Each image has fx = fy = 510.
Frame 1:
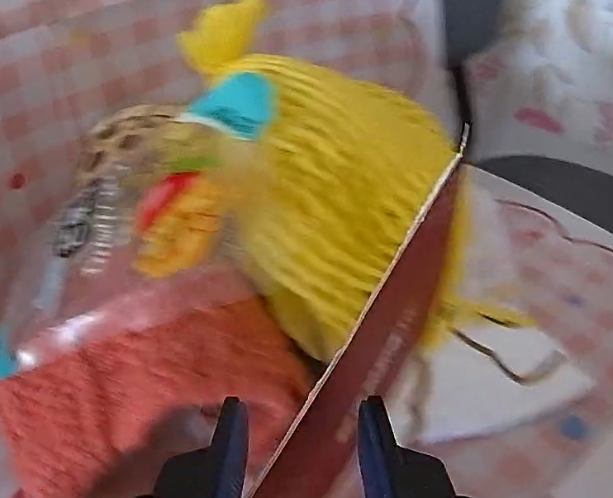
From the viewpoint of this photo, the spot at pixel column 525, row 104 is 64 centimetres away.
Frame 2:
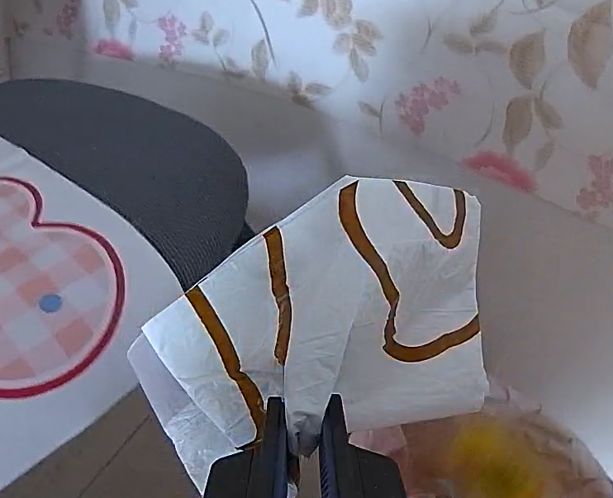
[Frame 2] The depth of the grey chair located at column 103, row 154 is 28 centimetres.
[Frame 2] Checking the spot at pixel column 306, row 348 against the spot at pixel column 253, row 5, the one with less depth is the spot at pixel column 306, row 348.
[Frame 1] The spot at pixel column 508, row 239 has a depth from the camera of 33 centimetres.
